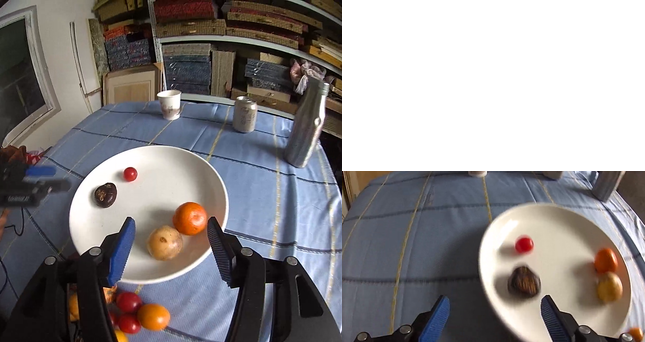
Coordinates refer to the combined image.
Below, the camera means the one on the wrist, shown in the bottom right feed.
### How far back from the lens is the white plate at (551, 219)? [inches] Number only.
11.1

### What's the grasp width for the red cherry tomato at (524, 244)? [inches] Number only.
1.1

